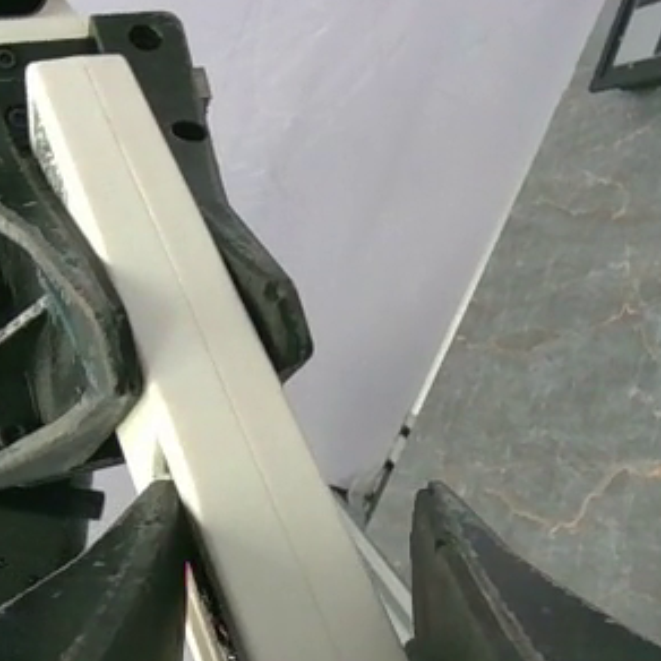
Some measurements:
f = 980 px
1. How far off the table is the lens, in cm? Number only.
34.1
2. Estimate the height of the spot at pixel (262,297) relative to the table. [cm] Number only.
29.3
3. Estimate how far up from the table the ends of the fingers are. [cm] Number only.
28.0
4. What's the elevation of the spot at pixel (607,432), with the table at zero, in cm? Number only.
0.0
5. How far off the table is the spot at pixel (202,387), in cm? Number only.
30.1
